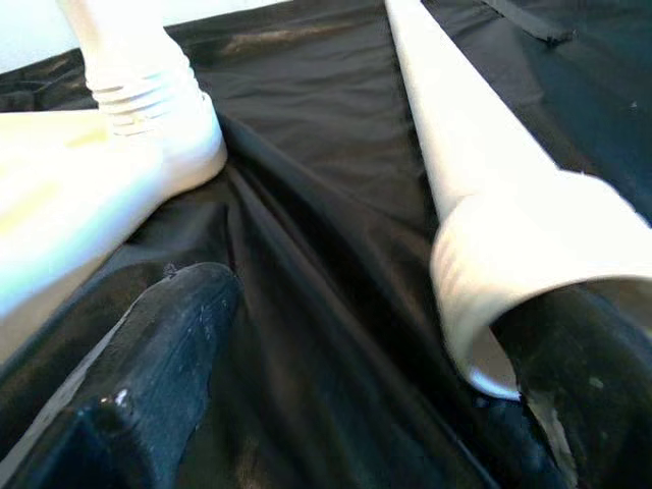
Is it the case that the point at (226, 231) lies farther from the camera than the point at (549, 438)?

yes

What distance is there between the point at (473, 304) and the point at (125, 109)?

16.8 centimeters

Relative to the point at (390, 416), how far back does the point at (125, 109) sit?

7.8 centimeters

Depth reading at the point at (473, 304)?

7.7 centimeters

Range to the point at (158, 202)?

19.6 centimeters

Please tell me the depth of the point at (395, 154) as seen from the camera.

18.3 centimeters

